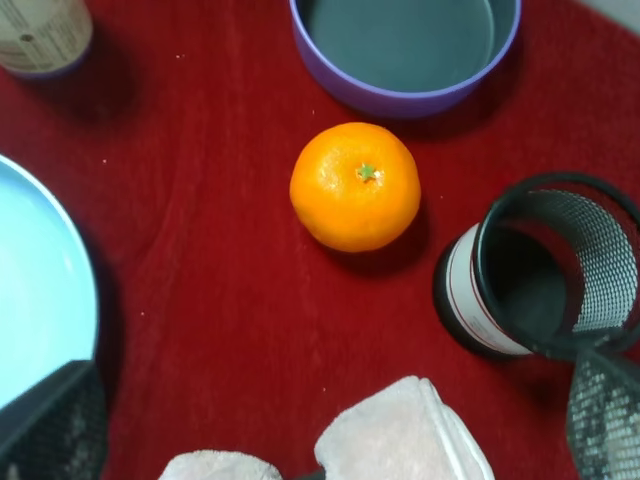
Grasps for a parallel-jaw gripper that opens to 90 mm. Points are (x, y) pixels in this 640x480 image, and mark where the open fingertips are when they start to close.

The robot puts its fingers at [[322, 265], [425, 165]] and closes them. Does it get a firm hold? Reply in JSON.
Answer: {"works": true}

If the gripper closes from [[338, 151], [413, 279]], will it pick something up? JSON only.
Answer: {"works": false, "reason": "finger_hits_object"}

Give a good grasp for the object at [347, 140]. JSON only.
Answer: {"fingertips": [[308, 251], [419, 161]]}

